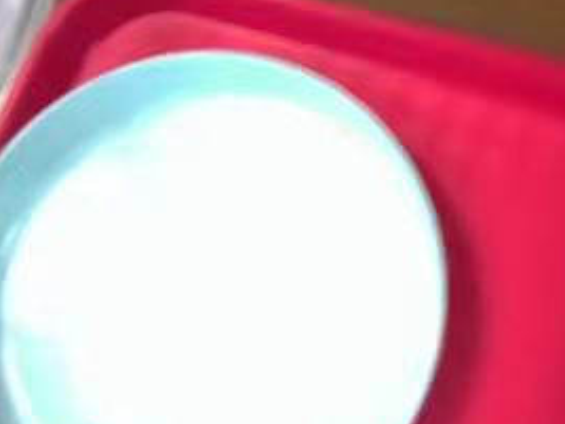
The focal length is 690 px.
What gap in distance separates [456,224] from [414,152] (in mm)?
33

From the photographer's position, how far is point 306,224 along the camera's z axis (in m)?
0.263

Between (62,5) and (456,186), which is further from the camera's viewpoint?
(62,5)

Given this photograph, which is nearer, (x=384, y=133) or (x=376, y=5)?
(x=384, y=133)

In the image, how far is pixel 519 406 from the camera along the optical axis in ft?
0.744

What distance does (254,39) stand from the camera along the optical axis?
295mm

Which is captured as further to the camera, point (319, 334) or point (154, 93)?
point (154, 93)

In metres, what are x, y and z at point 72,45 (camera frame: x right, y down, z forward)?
(-0.087, -0.070, 0.305)

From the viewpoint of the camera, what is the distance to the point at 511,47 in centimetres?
27.3

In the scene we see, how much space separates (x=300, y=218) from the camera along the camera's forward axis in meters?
0.265

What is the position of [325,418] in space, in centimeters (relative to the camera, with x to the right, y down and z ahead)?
(1.6, 7.3, 23.8)

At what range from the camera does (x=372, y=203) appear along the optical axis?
25.6 centimetres

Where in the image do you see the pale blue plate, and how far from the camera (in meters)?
[190, 298], 0.266 meters

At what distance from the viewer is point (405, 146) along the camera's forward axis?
26.6 cm

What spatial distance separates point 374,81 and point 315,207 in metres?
0.058

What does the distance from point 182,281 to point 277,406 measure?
61mm

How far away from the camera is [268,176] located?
272mm

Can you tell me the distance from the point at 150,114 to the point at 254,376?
11.5cm
